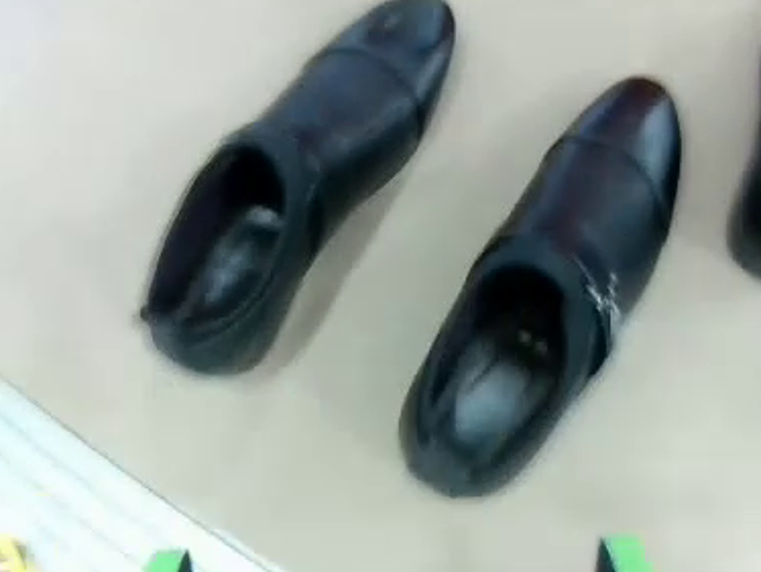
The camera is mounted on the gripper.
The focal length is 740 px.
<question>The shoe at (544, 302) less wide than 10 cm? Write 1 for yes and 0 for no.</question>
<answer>1</answer>
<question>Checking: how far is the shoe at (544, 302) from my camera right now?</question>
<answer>34.8 cm</answer>
